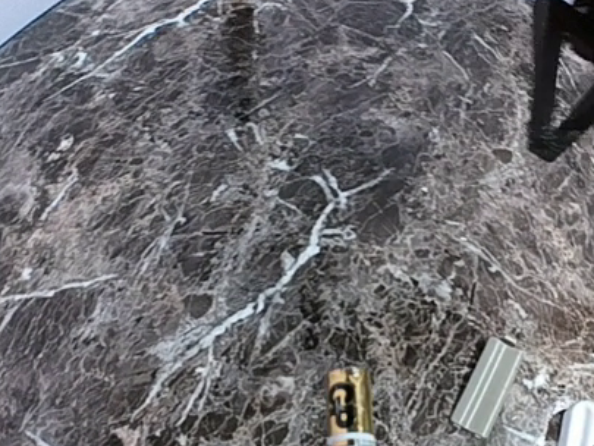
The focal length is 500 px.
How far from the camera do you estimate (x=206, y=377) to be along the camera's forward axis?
25.9cm

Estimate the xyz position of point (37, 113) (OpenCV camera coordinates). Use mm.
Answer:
(-213, -90, 369)

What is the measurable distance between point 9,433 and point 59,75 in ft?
0.97

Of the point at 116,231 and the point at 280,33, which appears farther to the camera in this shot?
the point at 280,33

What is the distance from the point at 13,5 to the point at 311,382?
0.48m

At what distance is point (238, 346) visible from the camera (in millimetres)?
270

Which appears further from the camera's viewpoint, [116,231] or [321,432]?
[116,231]

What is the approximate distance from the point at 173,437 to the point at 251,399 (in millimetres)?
46

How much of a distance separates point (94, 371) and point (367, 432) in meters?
0.21

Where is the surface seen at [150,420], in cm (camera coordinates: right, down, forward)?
(-7.9, 10.2, 24.4)

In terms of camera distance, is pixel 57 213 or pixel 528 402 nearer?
pixel 528 402

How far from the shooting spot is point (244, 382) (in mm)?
259

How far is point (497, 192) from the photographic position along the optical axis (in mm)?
339

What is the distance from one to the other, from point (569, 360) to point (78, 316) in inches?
11.73

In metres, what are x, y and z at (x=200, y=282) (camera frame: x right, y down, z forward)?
(-0.057, 0.034, 0.291)

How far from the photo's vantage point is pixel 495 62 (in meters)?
0.43

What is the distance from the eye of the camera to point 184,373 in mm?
260

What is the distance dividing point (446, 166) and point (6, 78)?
1.269 feet

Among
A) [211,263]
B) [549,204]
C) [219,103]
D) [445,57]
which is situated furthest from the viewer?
[445,57]

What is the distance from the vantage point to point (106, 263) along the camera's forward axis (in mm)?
296

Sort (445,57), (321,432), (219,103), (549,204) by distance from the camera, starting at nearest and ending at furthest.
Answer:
(321,432), (549,204), (219,103), (445,57)

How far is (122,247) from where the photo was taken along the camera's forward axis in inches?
11.91

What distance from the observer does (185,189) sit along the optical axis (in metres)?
0.33
